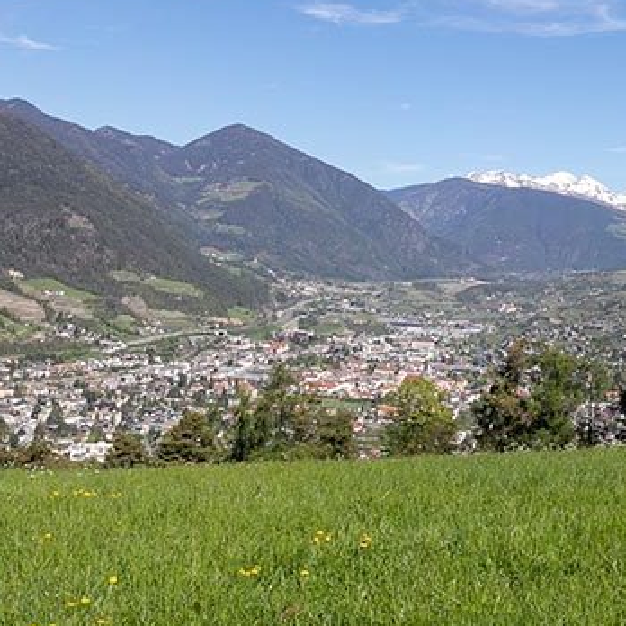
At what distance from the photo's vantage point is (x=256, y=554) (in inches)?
326

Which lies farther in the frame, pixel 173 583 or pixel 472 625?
pixel 173 583

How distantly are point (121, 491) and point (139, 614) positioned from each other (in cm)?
742

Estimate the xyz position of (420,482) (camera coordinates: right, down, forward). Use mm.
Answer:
(1738, 2568, 12961)

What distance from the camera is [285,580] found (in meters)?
7.44

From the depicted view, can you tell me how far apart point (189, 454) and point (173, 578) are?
129 feet

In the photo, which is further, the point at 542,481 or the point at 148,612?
the point at 542,481

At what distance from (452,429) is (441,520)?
42.7 m

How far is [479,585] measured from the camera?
22.1 ft

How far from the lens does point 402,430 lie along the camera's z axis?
49.1 meters

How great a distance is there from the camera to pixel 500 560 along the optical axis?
758 centimetres

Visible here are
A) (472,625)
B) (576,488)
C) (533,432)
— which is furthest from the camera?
(533,432)

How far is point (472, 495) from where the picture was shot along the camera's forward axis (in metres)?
11.2

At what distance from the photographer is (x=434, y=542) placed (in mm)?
8349

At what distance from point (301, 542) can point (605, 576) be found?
10.2ft

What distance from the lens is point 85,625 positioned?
21.8ft

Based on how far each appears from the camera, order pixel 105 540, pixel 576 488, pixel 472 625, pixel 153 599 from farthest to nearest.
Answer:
pixel 576 488 → pixel 105 540 → pixel 153 599 → pixel 472 625

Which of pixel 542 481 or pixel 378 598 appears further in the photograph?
pixel 542 481

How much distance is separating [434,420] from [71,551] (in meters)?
41.4

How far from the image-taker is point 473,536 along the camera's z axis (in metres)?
8.42

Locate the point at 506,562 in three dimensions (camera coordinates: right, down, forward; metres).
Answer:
(1.78, 2.19, 7.51)

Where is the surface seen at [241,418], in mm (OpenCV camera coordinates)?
(-3868, 5816, 49269)

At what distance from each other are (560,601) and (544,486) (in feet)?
18.7
